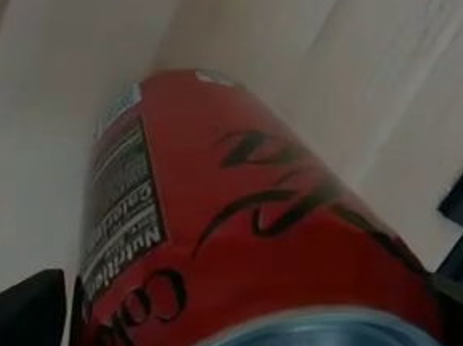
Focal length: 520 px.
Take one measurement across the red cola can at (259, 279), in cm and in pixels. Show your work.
Physical size ≈ 5.9 cm
Endpoints: (77, 279), (428, 279)
Size in pixels = 428 - 77 = 351 px
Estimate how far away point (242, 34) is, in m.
0.172
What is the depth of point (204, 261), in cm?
7.6
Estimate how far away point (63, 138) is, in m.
0.177
